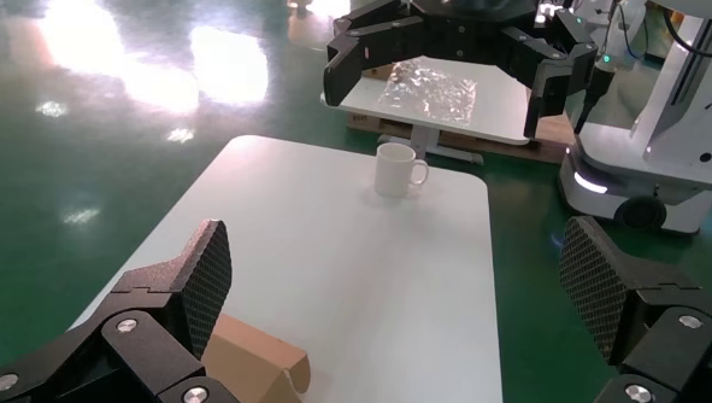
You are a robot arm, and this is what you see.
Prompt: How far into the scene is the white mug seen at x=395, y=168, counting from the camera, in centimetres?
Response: Approx. 102.9 cm.

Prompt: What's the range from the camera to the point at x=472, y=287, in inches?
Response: Approx. 33.5 in.

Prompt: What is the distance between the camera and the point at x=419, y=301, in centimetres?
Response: Approx. 81.6 cm.

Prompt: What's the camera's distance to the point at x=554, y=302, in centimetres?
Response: Approx. 83.5 cm.

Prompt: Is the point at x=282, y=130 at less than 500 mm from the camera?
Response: No.

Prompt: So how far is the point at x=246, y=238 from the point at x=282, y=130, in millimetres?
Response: Approx. 440 mm.

